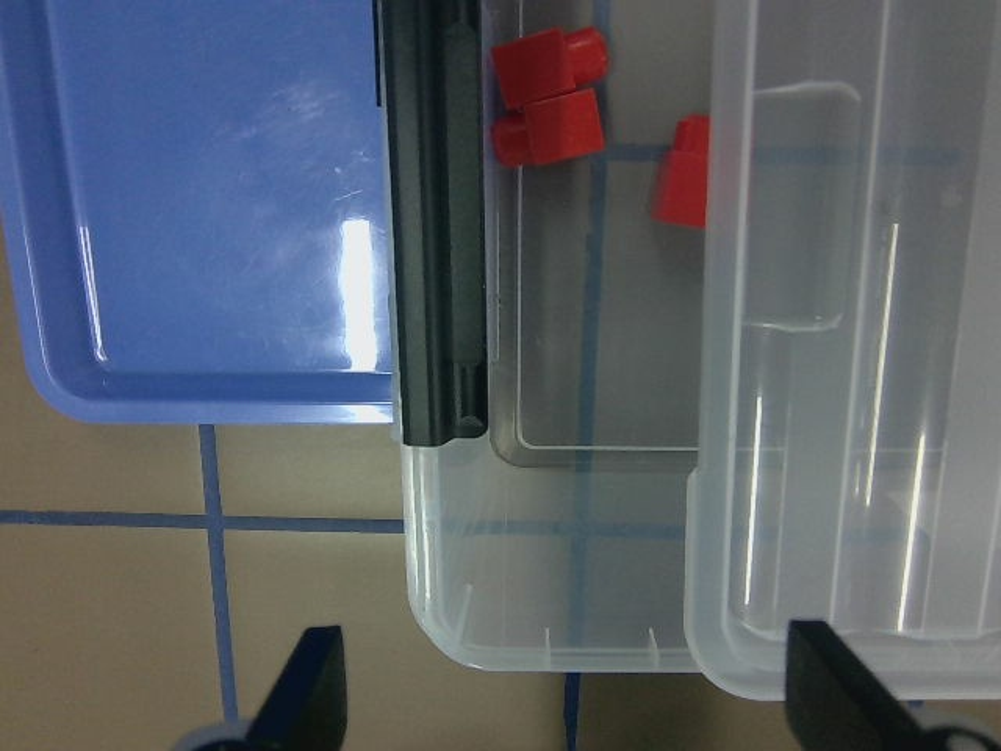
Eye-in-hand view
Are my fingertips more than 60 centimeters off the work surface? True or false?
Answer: false
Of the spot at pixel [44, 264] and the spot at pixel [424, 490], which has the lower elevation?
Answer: spot at pixel [44, 264]
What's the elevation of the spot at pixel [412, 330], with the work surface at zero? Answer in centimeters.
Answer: 17.4
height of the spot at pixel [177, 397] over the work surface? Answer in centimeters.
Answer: 2.1
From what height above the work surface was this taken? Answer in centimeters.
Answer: 42.9
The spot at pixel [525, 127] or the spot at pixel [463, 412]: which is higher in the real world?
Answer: spot at pixel [463, 412]
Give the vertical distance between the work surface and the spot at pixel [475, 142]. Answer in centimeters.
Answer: 16.7
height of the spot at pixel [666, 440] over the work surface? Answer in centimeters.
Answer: 0.0
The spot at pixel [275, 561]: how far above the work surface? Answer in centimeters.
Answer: 0.0
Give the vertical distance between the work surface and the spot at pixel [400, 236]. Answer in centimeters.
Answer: 17.4
